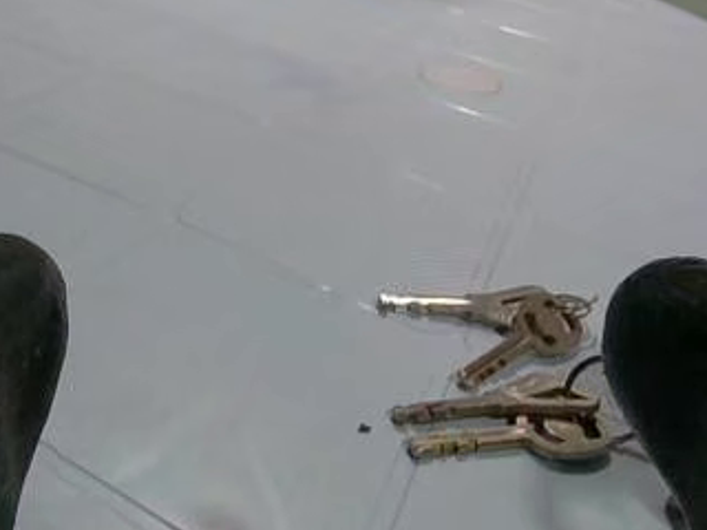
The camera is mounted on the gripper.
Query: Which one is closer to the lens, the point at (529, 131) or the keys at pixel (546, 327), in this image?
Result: The keys at pixel (546, 327) is nearer.
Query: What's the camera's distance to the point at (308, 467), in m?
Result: Estimated at 0.214m.
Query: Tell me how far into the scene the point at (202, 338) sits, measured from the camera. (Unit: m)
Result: Approximately 0.253m.
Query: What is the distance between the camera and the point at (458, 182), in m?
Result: Estimated at 0.392m.
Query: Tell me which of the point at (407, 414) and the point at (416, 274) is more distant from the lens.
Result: My answer is the point at (416, 274).
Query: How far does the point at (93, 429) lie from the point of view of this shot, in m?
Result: 0.212m from the camera.
